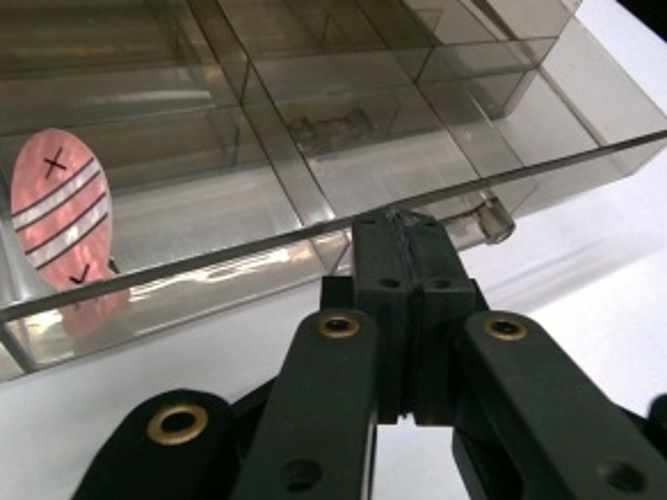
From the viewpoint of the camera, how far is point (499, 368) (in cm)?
6.5

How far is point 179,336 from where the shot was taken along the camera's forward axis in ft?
0.491

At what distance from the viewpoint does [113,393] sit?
13.6cm

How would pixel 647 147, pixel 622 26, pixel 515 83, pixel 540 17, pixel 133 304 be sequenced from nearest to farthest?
pixel 133 304, pixel 647 147, pixel 540 17, pixel 515 83, pixel 622 26

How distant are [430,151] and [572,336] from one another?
0.335ft

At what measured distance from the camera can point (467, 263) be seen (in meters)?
0.194

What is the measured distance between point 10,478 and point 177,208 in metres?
0.091

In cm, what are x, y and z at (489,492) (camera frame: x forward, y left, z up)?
(6.7, -2.2, -3.4)

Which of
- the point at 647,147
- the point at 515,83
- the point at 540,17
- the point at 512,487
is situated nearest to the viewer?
the point at 512,487

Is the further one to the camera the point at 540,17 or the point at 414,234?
the point at 540,17

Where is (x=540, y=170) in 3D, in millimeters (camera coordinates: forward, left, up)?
(131, -56, 22)

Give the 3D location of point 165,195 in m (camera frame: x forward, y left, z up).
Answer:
(0.179, 0.059, 0.020)

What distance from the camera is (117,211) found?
170mm

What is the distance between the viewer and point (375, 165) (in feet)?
0.705

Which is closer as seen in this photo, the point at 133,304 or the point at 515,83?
the point at 133,304

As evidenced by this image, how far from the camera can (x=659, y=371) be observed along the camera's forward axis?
7.40 inches

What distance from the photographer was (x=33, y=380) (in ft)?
0.437

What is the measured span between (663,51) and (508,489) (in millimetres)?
420

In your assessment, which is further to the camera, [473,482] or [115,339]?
[115,339]

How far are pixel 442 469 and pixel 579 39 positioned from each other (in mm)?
180

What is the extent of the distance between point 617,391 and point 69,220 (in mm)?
187

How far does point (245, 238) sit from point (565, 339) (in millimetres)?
126

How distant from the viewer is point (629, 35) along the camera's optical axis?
365mm
